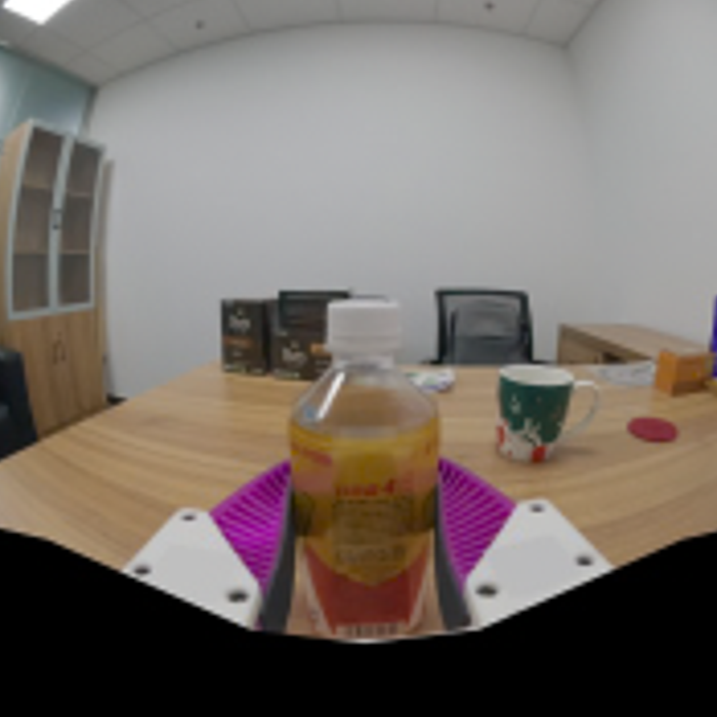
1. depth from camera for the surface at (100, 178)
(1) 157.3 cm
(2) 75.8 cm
1
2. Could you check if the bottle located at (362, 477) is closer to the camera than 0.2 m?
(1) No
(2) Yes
2
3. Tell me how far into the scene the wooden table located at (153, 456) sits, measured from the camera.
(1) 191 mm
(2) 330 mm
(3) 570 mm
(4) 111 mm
2
